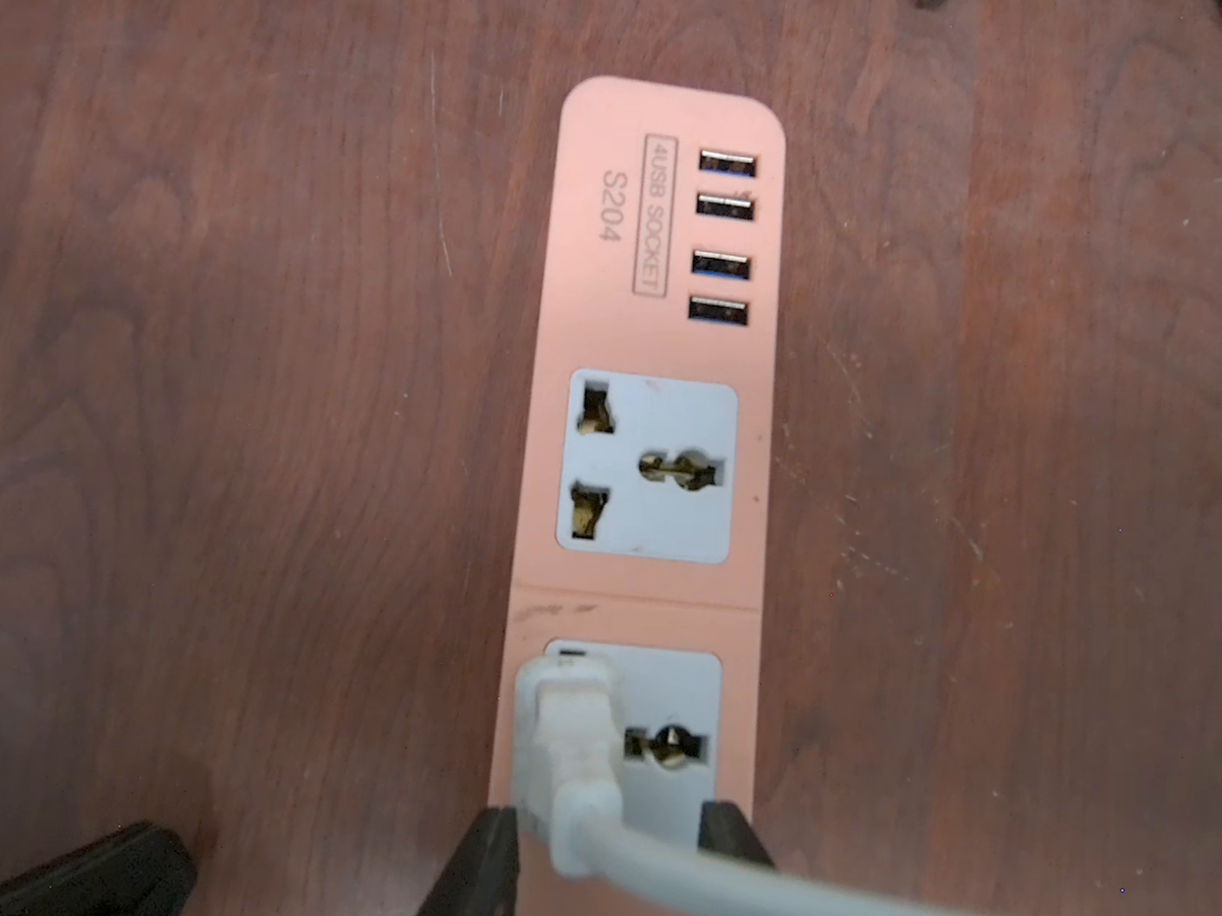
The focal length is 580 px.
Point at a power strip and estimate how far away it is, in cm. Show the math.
Location: (649, 430)
Endpoints: (526, 448), (768, 473)
Apparent span = √((768 - 526)² + (473 - 448)²) = 243 px
True span ≈ 5.8 cm
Distance = focal length · true span / apparent span = 580 · 5.8 / 243 = 13.8 cm
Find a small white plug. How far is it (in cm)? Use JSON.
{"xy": [556, 781], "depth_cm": 8.5}
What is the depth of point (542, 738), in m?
0.093
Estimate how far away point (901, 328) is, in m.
0.164
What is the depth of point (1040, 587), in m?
0.155
